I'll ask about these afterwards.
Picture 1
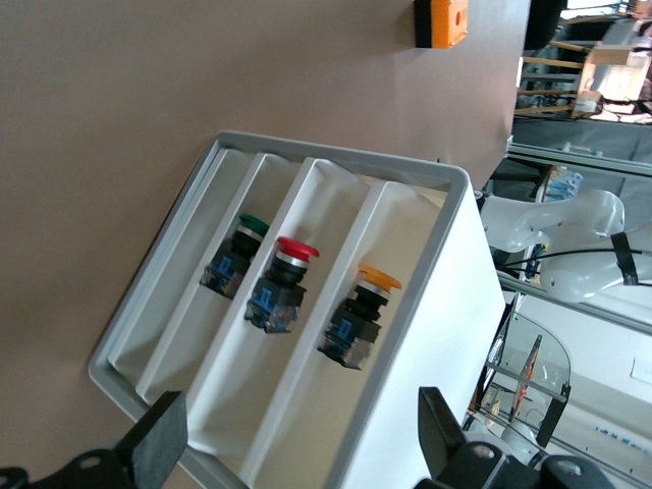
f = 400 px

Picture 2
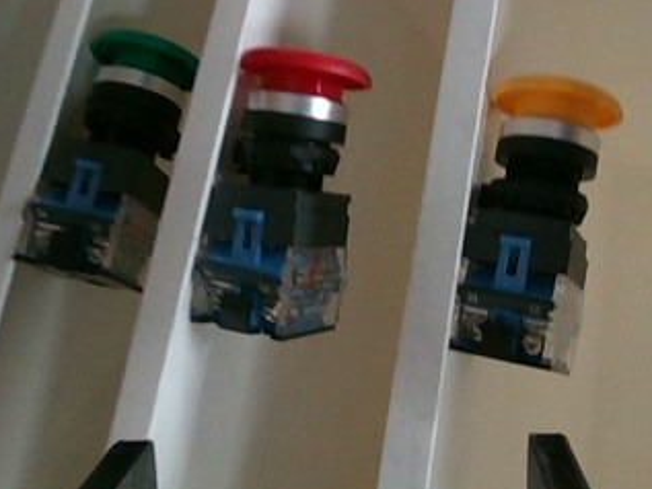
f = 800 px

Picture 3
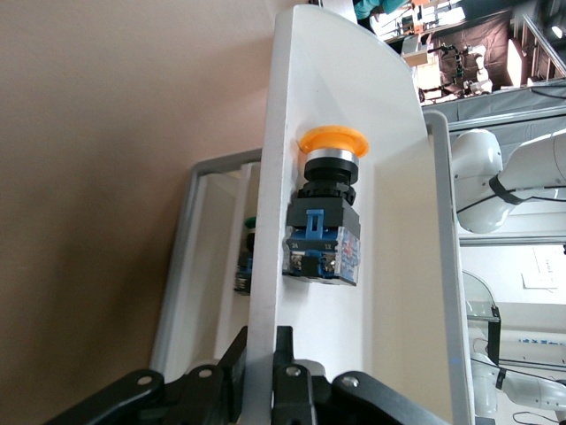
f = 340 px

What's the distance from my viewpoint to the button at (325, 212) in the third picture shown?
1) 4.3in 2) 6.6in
2
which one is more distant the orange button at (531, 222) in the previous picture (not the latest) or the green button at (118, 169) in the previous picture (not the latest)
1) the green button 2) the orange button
1
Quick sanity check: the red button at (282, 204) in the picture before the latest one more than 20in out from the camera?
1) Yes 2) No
2
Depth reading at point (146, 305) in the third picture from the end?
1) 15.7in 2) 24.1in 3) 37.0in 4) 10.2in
1
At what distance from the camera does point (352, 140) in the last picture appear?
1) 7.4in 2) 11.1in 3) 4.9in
1
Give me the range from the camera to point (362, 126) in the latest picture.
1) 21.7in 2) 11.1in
2
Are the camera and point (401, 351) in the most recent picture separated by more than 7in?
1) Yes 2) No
1
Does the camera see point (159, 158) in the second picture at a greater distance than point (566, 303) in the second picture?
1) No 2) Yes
2
